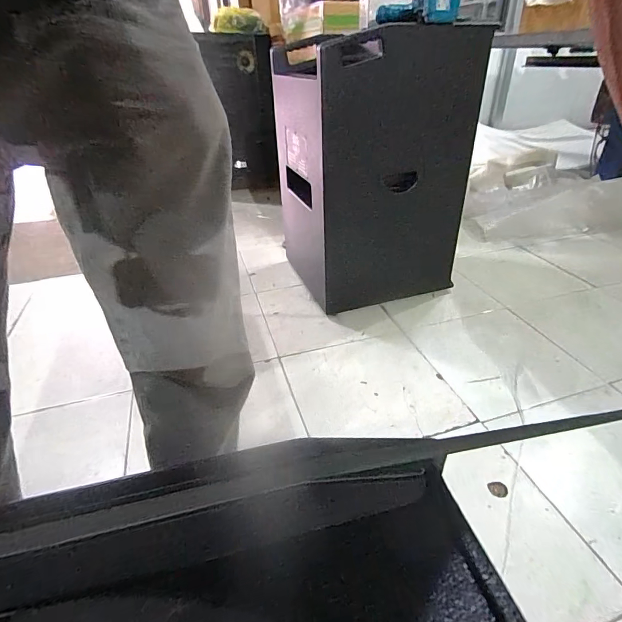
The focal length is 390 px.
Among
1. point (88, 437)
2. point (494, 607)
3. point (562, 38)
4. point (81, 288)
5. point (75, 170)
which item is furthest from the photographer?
point (562, 38)

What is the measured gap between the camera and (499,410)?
3.080 feet

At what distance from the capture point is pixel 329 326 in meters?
1.283

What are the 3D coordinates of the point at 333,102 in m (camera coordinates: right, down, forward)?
(0.062, -0.555, 1.052)

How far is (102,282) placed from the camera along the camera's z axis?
1.425ft

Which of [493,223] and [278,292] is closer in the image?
[278,292]

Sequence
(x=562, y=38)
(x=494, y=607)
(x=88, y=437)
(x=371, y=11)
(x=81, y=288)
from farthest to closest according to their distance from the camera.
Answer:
(x=562, y=38) > (x=81, y=288) > (x=371, y=11) > (x=88, y=437) > (x=494, y=607)

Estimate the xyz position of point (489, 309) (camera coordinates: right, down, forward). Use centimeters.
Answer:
(63.5, -0.5, 136.9)

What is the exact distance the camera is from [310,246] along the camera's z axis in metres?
1.310

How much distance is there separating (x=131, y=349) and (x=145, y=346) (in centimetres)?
2.1

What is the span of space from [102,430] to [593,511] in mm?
1110

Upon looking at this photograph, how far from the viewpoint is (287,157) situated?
1336 millimetres

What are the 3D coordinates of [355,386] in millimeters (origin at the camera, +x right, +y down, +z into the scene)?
(122, 204, 1052)

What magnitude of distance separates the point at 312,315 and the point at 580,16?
66.70 inches

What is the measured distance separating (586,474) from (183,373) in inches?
33.58

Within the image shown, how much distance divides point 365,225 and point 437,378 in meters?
0.509

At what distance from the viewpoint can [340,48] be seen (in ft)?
3.213

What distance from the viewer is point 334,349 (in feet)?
3.887

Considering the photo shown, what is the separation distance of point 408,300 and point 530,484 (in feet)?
2.330

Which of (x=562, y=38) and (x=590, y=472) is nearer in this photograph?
(x=590, y=472)

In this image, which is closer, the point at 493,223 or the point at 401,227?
the point at 401,227

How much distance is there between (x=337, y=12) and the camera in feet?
4.940

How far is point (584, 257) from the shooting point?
1587 millimetres
